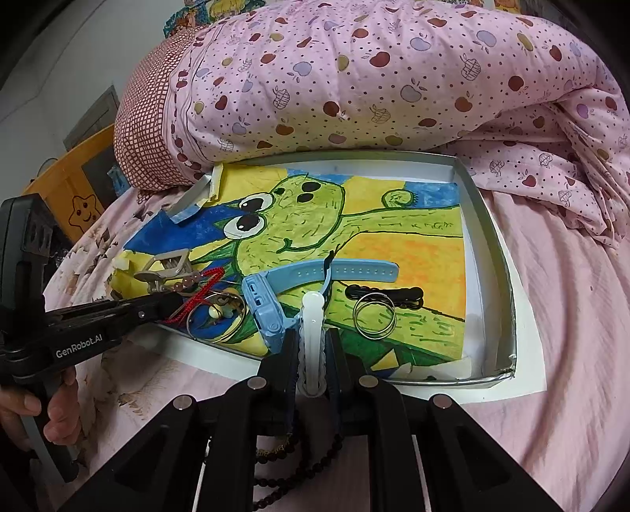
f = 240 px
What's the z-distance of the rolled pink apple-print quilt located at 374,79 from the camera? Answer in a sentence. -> The estimated depth of the rolled pink apple-print quilt located at 374,79 from the camera is 16.3 cm.
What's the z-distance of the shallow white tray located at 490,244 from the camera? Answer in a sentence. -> The estimated depth of the shallow white tray located at 490,244 from the camera is 15.0 cm.
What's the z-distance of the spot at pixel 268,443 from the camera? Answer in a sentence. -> The estimated depth of the spot at pixel 268,443 from the camera is 12.0 cm.
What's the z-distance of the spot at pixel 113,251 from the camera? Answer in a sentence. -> The estimated depth of the spot at pixel 113,251 from the camera is 29.7 cm.
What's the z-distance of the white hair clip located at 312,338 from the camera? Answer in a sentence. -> The estimated depth of the white hair clip located at 312,338 from the camera is 11.7 cm.
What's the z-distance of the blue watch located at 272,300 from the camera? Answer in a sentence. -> The estimated depth of the blue watch located at 272,300 from the camera is 13.8 cm.
